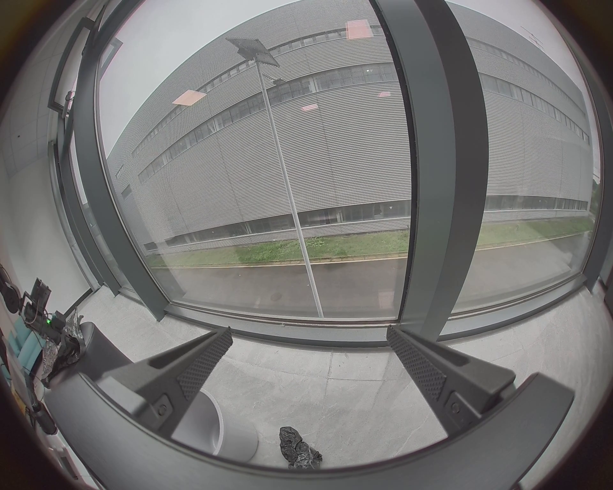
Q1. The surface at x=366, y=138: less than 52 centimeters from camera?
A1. Yes

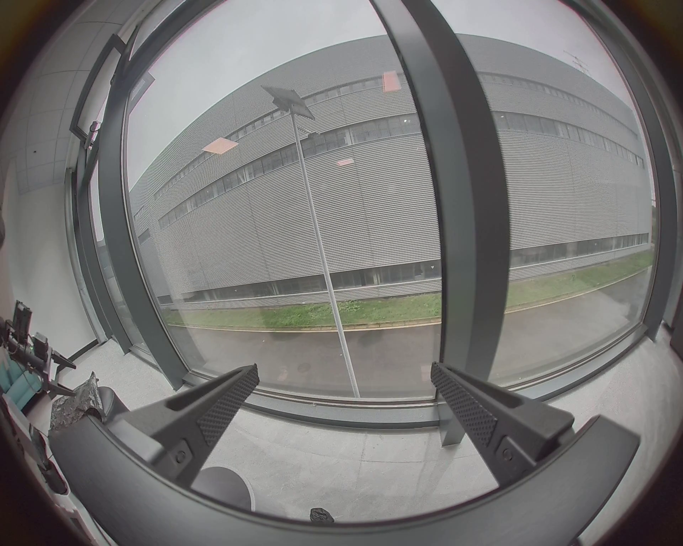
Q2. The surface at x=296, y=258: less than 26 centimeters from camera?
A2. No

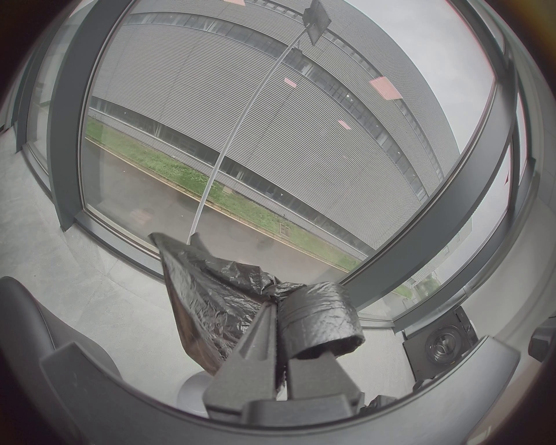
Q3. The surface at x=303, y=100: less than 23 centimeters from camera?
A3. No

